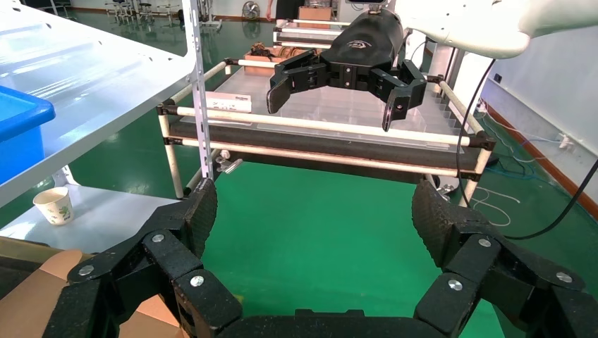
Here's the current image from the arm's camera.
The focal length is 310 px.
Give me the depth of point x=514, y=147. The camera is 2.65 m from point x=514, y=147.
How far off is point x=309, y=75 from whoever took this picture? Around 0.32 m.
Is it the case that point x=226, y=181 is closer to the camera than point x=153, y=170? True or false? True
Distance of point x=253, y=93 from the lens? The camera is 1.33 m from point x=253, y=93.
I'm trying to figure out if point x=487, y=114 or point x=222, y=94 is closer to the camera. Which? That would be point x=222, y=94.
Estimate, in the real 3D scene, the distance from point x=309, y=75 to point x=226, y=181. Looks like 0.54 m.
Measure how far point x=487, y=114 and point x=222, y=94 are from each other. About 2.99 m, straight-line.
